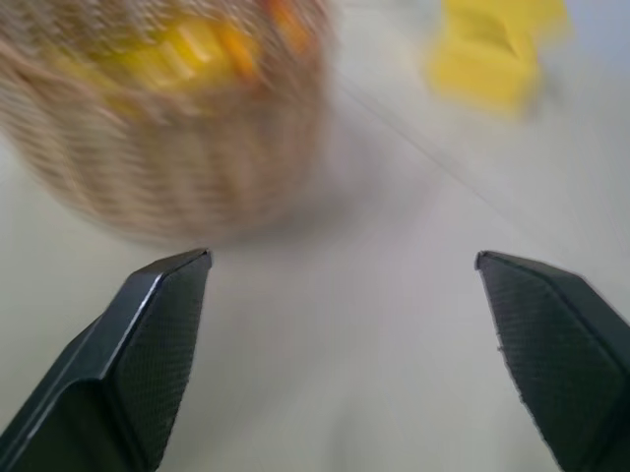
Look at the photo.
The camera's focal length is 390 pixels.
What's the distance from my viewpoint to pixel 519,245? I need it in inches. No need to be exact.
11 in from the camera.
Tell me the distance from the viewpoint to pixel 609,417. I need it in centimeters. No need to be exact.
The camera is 6 cm from pixel 609,417.
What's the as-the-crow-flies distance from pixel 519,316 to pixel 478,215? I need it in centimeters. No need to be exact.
I'd say 22 cm.
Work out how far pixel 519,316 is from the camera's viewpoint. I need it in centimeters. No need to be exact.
Depth: 8 cm.
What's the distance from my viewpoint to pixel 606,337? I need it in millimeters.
61 mm, roughly.
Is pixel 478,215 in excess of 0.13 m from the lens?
Yes
